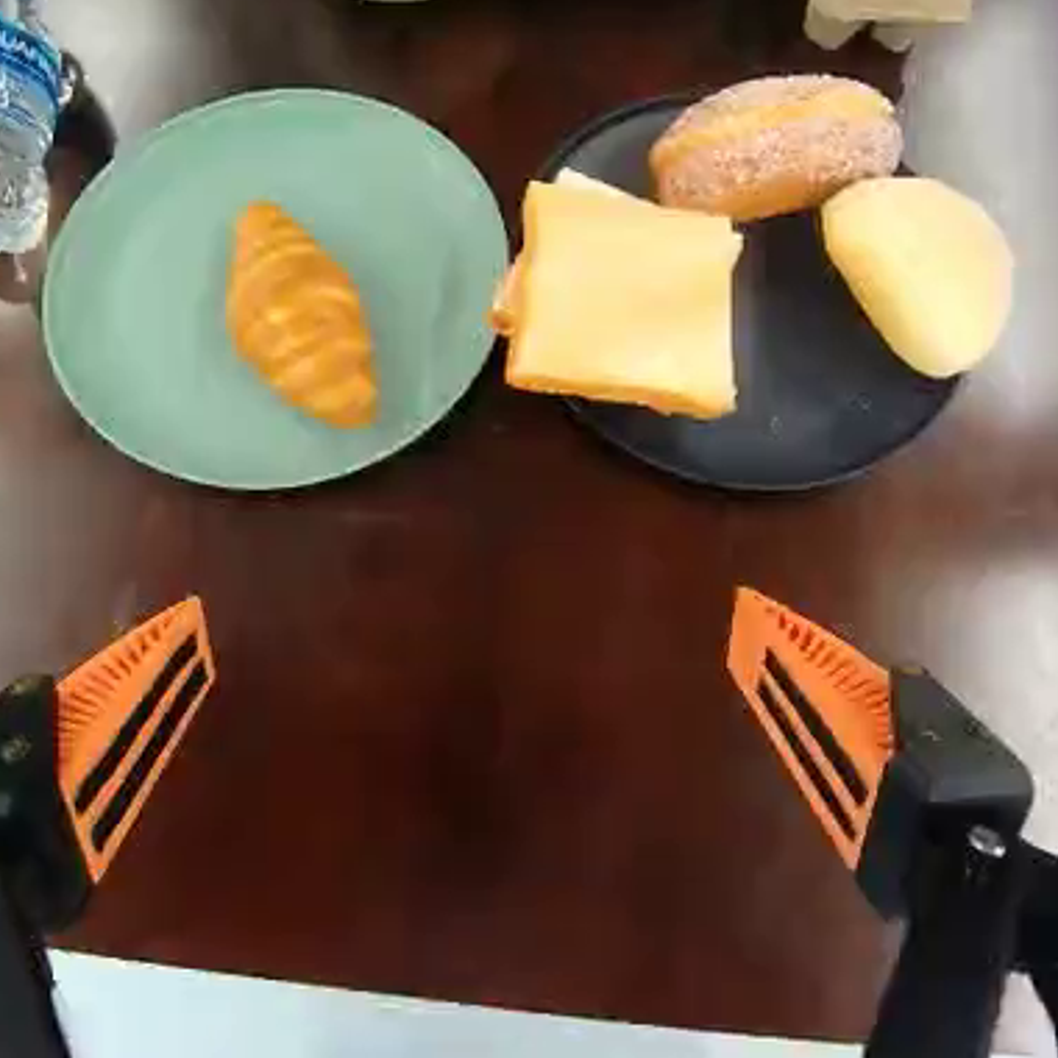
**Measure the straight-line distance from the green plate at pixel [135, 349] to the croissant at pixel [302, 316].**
around 11.0 cm

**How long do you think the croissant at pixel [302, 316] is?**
around 11.0 cm

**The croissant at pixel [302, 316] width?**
around 6.7 cm

